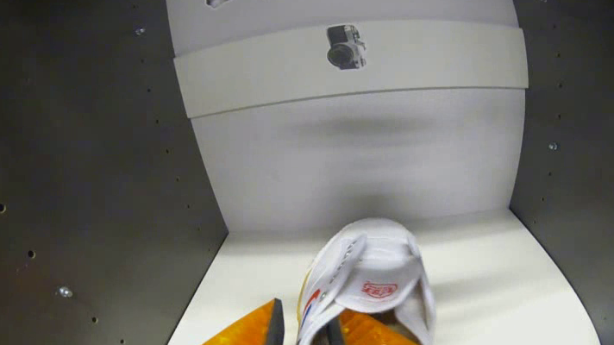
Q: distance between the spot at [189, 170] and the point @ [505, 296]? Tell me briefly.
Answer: I get 328 millimeters.
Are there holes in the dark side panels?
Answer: Yes, several small ones.
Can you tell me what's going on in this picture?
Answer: Orange gripper fingers are at a white, soft-looking item with a small red mark, inside a space with dark side panels and a pale back wall.
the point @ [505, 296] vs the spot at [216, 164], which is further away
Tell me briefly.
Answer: The spot at [216, 164], I'd say.
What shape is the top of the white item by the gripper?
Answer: Rounded, like a dome.
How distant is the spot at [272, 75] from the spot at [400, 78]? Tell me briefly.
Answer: roughly 120 millimeters
